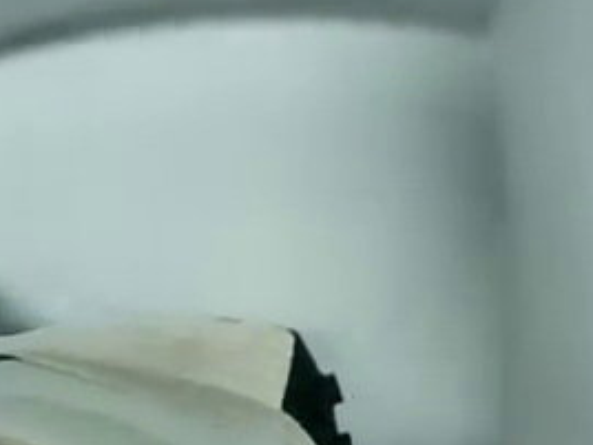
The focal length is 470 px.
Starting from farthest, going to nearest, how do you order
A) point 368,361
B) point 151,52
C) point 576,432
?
point 151,52
point 368,361
point 576,432

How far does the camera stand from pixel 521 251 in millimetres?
165

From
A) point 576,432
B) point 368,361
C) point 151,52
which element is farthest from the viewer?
point 151,52

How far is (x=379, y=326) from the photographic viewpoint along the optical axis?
6.89 inches

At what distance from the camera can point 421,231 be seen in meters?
0.179

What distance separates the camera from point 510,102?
0.174 metres

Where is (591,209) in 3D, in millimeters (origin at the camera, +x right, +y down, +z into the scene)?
(83, -7, 114)

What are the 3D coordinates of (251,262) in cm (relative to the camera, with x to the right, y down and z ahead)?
(-1.8, 1.5, 18.2)

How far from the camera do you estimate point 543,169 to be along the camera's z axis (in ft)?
0.482

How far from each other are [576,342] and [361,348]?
0.082 meters

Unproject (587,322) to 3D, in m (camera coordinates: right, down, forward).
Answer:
(0.084, 0.026, 0.114)

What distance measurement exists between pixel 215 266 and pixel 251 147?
5.0 cm

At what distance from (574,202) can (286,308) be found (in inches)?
4.35

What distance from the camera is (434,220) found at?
17.9 centimetres

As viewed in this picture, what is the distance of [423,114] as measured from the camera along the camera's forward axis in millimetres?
186

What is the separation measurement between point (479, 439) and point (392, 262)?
0.272ft

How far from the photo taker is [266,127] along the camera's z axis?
0.620ft

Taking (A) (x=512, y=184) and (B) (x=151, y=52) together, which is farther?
(B) (x=151, y=52)

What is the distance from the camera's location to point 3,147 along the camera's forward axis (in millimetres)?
198

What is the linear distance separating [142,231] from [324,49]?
4.21 inches

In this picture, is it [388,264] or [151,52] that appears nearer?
[388,264]

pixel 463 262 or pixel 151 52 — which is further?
pixel 151 52

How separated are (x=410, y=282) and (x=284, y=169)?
0.219 feet
